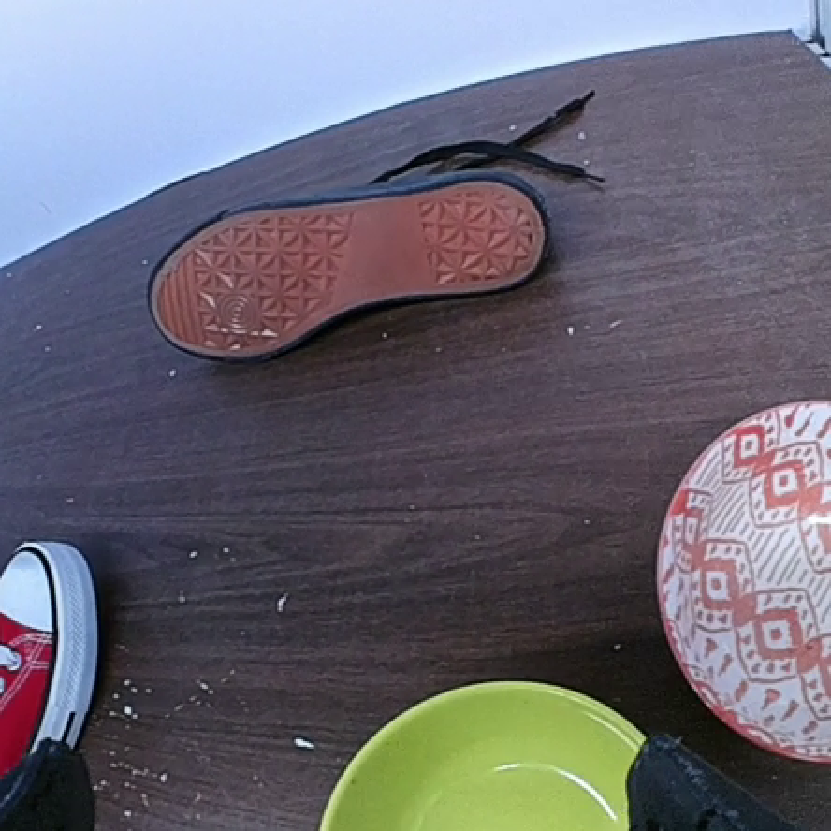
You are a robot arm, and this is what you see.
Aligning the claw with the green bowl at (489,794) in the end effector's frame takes 4.7 centimetres right and 9.9 centimetres down.
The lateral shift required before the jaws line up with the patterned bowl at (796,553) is 15.2 centimetres right.
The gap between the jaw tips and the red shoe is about 26.1 centimetres.
